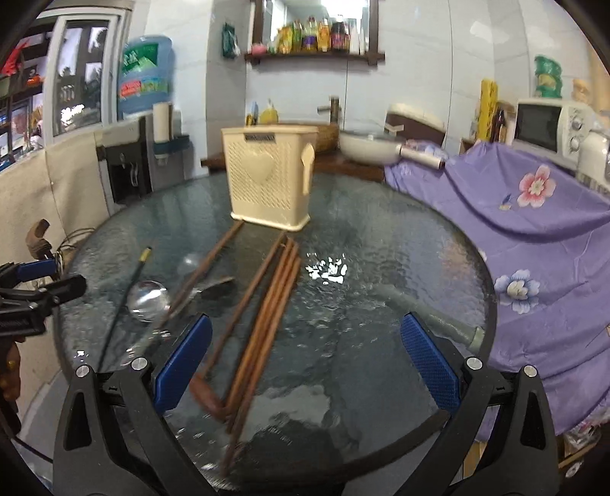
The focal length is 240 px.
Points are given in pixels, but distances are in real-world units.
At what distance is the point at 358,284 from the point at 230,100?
1231mm

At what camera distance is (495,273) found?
1.543ft

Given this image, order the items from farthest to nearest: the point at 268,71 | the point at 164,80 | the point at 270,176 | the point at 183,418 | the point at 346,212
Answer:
the point at 268,71 > the point at 164,80 > the point at 346,212 > the point at 270,176 > the point at 183,418

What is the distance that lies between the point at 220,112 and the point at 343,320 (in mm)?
1181

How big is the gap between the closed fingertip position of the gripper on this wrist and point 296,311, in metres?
0.108

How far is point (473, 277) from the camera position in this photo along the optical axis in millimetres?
280

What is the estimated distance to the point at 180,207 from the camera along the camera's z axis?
1.496ft

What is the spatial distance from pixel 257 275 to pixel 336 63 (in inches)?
50.30

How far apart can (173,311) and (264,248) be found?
0.160 metres

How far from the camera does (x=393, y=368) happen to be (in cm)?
17.4

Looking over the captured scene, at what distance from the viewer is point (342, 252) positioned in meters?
0.331

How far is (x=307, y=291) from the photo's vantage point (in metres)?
0.260

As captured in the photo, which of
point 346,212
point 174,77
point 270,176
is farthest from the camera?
point 174,77

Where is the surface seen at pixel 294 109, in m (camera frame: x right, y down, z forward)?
(-0.059, -0.779, 1.177)

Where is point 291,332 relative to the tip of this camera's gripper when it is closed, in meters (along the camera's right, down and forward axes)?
(-0.014, 0.044, 0.079)

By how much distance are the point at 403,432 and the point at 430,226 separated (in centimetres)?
39.2

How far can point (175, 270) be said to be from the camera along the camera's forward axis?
0.276 metres

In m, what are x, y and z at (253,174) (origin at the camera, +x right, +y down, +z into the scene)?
(-0.079, -0.111, 0.347)

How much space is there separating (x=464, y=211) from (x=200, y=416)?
0.809 metres

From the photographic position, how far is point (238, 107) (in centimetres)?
114.7

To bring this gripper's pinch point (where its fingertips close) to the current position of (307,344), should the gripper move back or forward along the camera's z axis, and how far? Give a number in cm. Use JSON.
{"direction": "forward", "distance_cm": 6.9}

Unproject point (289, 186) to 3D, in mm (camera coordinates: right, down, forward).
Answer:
(-21, -87, 337)

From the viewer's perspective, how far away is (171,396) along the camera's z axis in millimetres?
61

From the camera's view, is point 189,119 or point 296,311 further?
point 189,119

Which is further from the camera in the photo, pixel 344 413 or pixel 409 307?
pixel 409 307

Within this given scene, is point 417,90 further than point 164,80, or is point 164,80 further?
point 417,90

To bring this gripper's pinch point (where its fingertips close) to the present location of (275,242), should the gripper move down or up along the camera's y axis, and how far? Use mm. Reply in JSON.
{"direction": "up", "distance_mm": 42}
